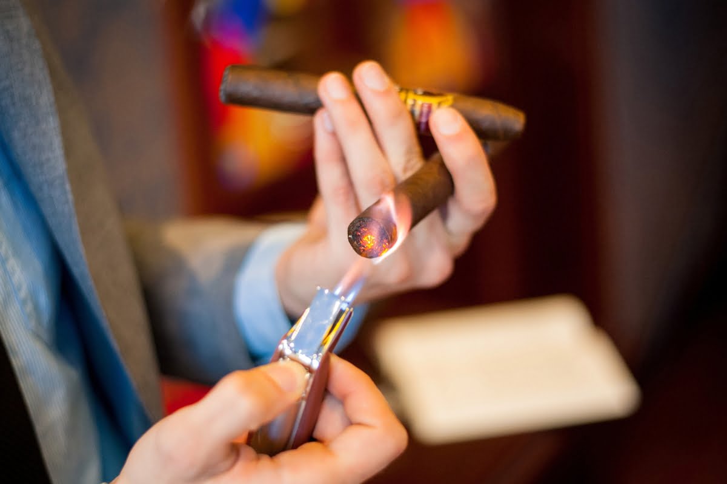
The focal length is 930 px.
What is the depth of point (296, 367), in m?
0.377
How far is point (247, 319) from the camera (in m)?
0.551
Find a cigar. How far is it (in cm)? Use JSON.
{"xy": [415, 99], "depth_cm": 46.6}
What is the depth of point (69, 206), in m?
0.440
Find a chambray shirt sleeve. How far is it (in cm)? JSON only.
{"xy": [266, 296], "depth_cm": 53.9}
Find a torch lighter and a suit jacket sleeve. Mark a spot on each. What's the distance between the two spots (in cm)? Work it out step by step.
Torch lighter: at (316, 363), depth: about 38.2 cm
Suit jacket sleeve: at (193, 292), depth: about 55.4 cm
Difference in the image plane: about 8.4 cm
Depth difference = 55.4 - 38.2 = 17.2 cm
Straight-line distance = sqrt(difference in the image plane^2 + depth difference^2) = sqrt(8.4^2 + 17.2^2) = 19.1 cm
